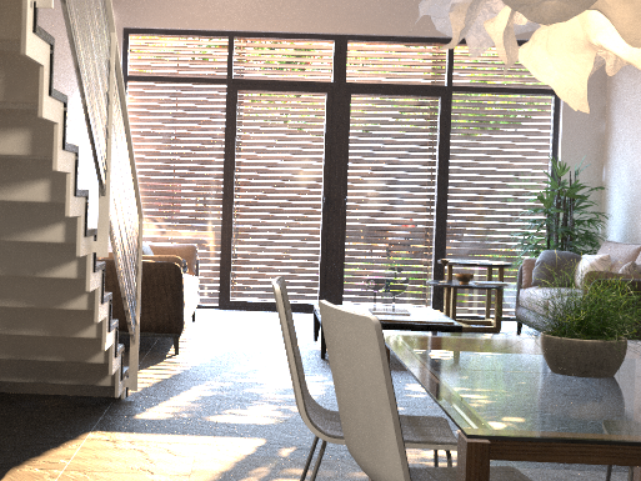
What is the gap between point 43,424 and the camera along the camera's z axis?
5496 millimetres

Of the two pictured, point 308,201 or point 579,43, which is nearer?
point 579,43

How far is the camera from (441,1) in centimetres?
335

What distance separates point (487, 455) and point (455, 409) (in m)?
0.28

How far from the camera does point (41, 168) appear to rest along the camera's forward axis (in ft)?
13.9

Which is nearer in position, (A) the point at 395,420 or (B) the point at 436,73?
(A) the point at 395,420

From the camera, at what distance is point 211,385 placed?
690 centimetres

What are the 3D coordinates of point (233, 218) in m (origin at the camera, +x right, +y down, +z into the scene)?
(-0.92, -0.24, 11.54)

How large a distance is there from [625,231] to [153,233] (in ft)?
15.5

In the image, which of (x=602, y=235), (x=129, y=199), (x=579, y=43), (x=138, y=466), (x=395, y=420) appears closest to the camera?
(x=395, y=420)

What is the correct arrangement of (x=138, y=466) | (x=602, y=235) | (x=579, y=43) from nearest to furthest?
(x=579, y=43) → (x=138, y=466) → (x=602, y=235)

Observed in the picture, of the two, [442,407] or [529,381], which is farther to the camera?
[529,381]

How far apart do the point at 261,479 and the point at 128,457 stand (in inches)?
26.1

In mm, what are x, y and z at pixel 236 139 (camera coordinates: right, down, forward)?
(-882, -1065, 11590)

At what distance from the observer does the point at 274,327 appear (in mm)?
10132

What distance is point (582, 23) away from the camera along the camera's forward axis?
9.90 feet

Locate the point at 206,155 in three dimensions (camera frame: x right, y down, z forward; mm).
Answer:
(-1197, -895, 11576)

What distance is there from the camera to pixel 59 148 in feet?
12.8

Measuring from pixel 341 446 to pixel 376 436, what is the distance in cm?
275

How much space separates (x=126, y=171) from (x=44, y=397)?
152 cm

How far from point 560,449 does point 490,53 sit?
972cm

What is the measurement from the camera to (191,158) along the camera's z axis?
11569 millimetres

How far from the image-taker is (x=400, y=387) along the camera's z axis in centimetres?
718
